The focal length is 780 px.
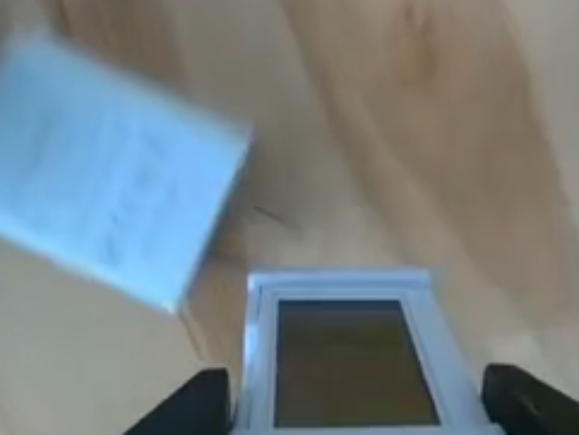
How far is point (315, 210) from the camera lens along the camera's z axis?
0.546 ft

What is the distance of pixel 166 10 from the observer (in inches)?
6.15

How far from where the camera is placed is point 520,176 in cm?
16.5

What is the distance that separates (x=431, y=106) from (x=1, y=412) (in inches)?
4.64

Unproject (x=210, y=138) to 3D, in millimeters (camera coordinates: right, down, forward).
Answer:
(-14, -14, 139)

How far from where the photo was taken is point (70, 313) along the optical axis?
0.171 metres

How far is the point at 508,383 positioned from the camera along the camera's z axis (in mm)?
96

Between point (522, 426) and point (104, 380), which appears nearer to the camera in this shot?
point (522, 426)

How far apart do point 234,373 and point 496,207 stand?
0.068m

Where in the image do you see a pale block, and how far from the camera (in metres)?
(97, 171), 0.139 metres

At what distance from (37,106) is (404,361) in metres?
0.077

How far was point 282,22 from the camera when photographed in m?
0.157

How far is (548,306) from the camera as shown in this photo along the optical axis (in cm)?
17.2

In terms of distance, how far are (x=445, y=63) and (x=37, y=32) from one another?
8.2 cm

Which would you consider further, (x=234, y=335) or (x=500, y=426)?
(x=234, y=335)

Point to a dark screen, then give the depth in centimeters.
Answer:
[354, 388], 10.4 centimeters

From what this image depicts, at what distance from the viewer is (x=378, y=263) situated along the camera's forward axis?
0.170 meters

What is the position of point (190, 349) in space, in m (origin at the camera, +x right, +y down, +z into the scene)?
(-0.022, 0.030, 0.174)

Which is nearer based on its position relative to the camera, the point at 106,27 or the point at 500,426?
the point at 500,426
